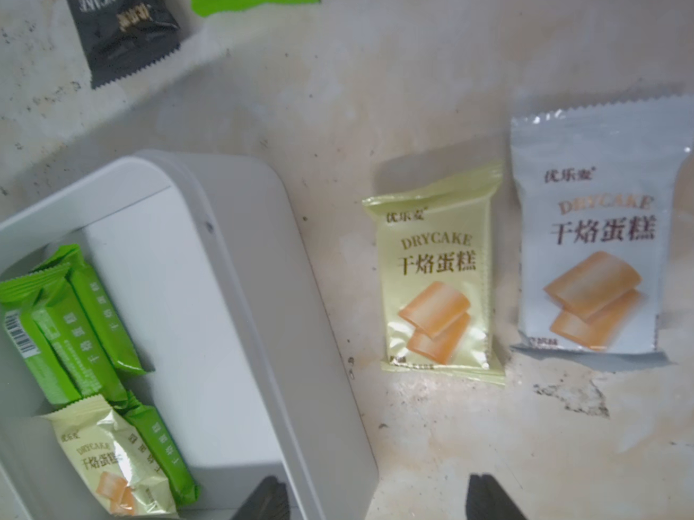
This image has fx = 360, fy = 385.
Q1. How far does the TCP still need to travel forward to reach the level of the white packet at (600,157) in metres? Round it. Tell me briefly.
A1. The white packet at (600,157) is 0.06 m ahead.

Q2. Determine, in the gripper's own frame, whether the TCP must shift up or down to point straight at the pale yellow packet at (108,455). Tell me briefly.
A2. Move down.

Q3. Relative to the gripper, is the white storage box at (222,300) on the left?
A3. Yes

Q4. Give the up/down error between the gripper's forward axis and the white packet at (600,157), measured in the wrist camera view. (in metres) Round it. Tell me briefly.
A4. I'd say 0.07 m up.

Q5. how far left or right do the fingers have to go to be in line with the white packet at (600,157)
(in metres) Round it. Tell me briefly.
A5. 0.07 m right.

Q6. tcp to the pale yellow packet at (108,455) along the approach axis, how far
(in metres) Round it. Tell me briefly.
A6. Roughly 0.07 m ahead of the tips.

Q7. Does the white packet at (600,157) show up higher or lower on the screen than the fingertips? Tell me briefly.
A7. The white packet at (600,157) is higher in the shot.

